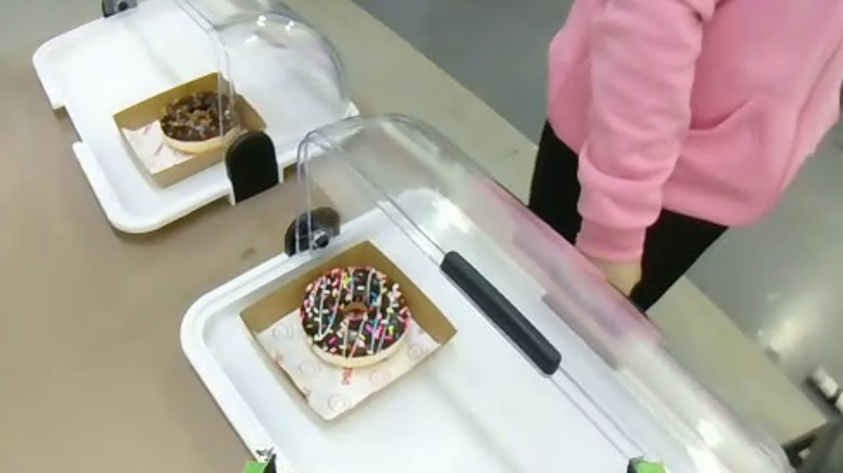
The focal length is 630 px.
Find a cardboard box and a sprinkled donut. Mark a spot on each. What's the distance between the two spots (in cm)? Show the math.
Cardboard box: at (268, 315), depth: about 53.4 cm
Sprinkled donut: at (356, 315), depth: about 52.5 cm
Offset in the image plane: about 8.0 cm
Depth offset = 53.4 - 52.5 = 0.9 cm
Distance = sqrt(offset in the image plane^2 + depth offset^2) = sqrt(8.0^2 + 0.9^2) = 8.1 cm
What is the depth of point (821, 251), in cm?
213.4
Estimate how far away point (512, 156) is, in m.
2.109
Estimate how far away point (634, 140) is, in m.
0.489
